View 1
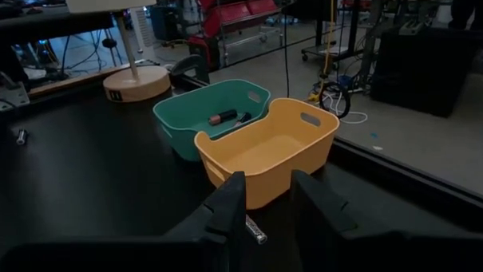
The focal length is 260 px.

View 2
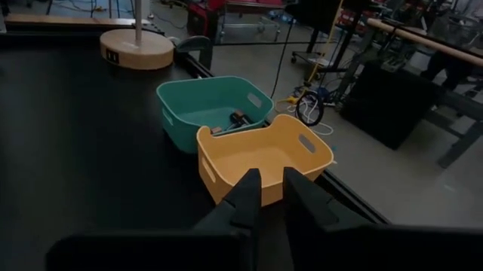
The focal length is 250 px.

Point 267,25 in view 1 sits 387.5 centimetres from the camera.
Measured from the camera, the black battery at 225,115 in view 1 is 43.2 centimetres away.
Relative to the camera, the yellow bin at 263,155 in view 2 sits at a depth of 35.3 centimetres.
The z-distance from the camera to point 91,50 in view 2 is 49.6 centimetres.
